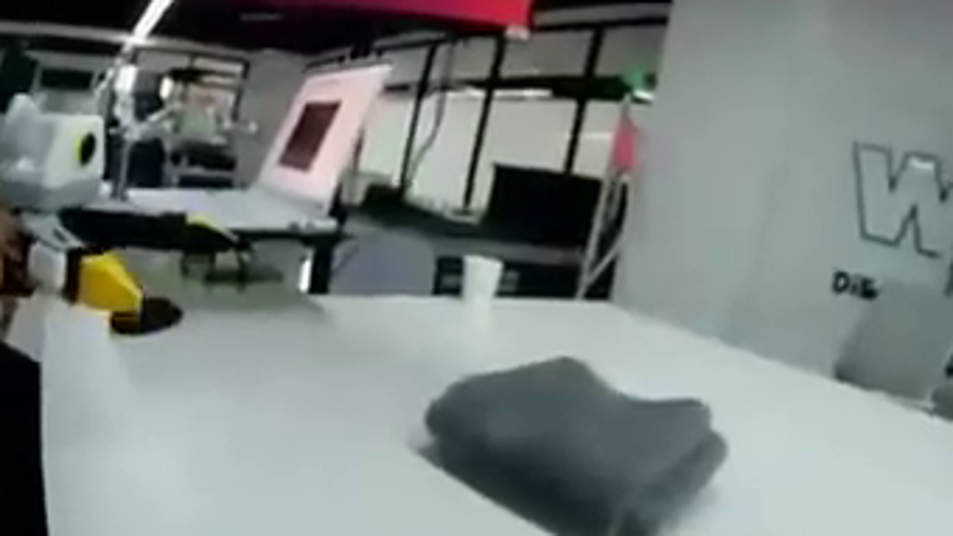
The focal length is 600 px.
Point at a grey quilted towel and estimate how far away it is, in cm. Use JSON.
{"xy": [595, 464], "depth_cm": 39.1}
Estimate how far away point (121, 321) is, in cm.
52.7
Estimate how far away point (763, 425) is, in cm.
71.0
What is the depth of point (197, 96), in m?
4.267
